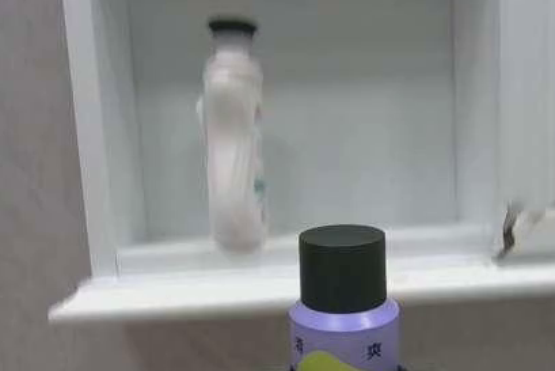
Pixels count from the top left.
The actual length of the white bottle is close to 151 millimeters.
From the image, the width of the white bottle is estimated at 38 millimeters.
